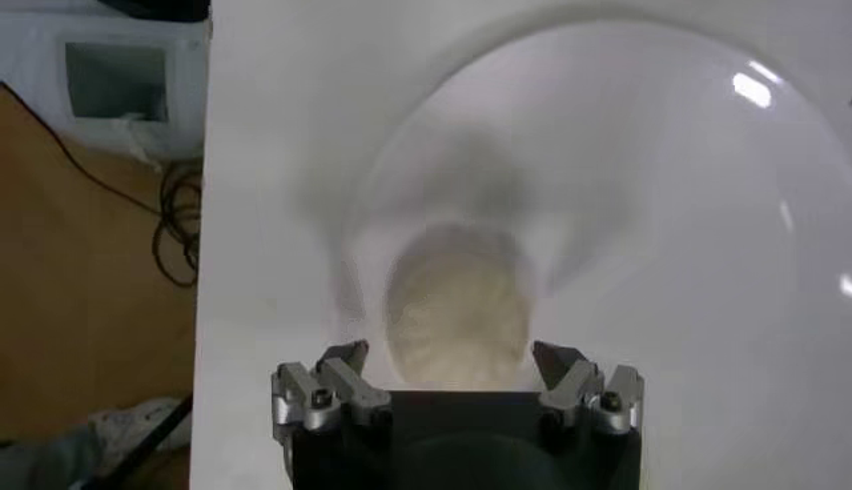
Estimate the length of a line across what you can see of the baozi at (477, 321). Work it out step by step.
Real span ≈ 8.4 cm
Endpoints: (388, 321), (527, 321)
Apparent span = 527 - 388 = 139 px
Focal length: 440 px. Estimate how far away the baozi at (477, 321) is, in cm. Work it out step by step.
Distance from the camera = focal length · real span / apparent span = 440 · 8.4 / 139 = 26.6 cm
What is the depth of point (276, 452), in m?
0.27
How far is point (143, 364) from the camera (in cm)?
97.8
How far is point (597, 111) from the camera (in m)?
0.25
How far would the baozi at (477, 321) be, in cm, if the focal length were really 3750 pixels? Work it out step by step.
Distance from the camera = focal length · real span / apparent span = 3750 · 8.4 / 139 = 226.6 cm
